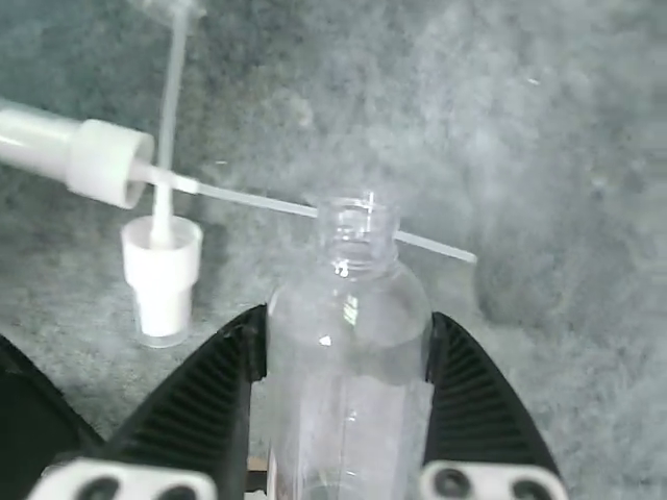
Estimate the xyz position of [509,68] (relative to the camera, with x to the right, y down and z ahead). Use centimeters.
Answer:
(5.0, -5.5, 14.3)

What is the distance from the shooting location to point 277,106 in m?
0.145

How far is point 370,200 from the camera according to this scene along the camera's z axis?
6.19 inches

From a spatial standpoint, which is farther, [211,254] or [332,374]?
[211,254]

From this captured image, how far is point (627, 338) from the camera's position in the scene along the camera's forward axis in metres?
0.181

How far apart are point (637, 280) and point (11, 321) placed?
9.06 inches

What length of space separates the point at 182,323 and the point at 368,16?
118 mm

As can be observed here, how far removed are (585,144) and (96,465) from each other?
15.6cm

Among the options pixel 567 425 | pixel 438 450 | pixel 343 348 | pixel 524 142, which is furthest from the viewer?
pixel 567 425

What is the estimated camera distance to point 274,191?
156 mm

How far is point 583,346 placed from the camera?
18.2cm

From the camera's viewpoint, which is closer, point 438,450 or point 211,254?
point 438,450

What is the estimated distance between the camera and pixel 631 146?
15.2cm

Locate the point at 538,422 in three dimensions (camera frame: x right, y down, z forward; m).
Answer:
(0.080, 0.071, 0.195)

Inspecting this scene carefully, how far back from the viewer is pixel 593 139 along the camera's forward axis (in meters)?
0.152

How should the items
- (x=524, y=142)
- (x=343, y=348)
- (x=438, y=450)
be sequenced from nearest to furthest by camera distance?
(x=438, y=450), (x=343, y=348), (x=524, y=142)

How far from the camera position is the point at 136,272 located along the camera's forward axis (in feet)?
0.479

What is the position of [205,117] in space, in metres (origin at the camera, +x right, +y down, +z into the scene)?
(-0.043, -0.041, 0.146)

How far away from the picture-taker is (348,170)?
0.504 feet

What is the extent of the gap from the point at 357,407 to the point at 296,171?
0.076 meters

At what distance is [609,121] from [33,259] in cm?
19.8

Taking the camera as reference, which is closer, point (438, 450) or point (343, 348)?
point (438, 450)

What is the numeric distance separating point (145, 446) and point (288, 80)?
0.349 feet
